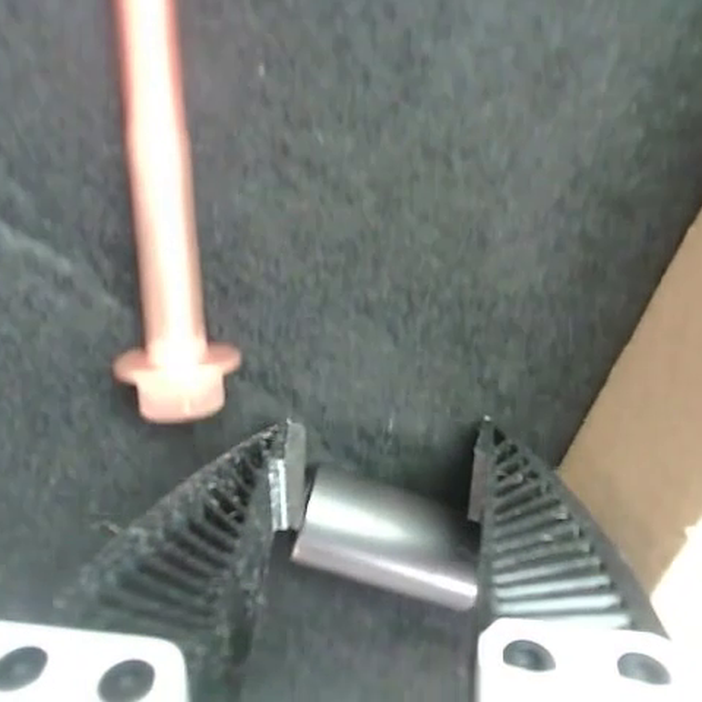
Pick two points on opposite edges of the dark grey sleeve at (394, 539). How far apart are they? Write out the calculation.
Actual size ≈ 1.9 cm
Edge pixels: (380, 586), (408, 493)
Size in pixels = √((408 − 380)² + (586 − 493)²) = 97 px
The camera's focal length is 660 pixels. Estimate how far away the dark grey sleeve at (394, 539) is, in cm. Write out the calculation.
Depth = focal length × actual size / size in pixels = 660 × 1.9 / 97 = 12.9 cm
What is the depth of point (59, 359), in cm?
14.1
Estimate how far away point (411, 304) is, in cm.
13.6
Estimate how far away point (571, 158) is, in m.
0.127
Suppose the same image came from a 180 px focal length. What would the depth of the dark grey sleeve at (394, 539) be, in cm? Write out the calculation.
Depth = focal length × actual size / size in pixels = 180 × 1.9 / 97 = 3.5 cm
